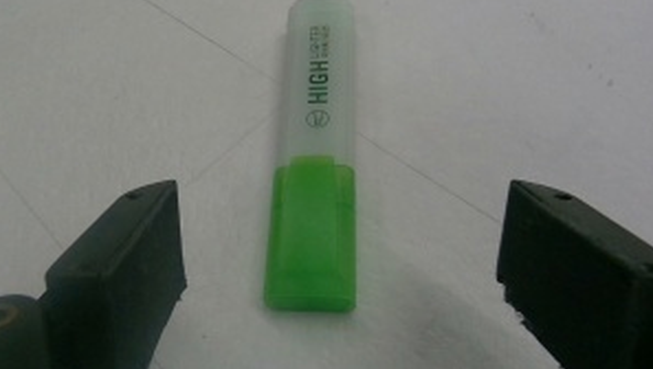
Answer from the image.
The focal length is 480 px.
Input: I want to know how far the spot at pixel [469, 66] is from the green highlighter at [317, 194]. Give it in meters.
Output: Approx. 0.084 m
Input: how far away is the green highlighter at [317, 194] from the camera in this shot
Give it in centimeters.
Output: Approx. 13.2 cm
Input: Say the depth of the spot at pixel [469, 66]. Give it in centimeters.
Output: Approx. 17.7 cm
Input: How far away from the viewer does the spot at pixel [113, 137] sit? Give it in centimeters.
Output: Approx. 16.7 cm
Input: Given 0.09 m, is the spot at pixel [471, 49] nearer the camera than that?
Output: No
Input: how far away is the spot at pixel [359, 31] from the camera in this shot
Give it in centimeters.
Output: Approx. 19.0 cm
